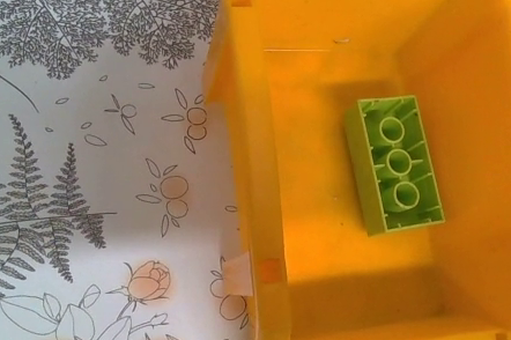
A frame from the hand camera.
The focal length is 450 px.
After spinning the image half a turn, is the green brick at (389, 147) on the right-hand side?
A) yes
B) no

B

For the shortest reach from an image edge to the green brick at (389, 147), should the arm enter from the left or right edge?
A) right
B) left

A

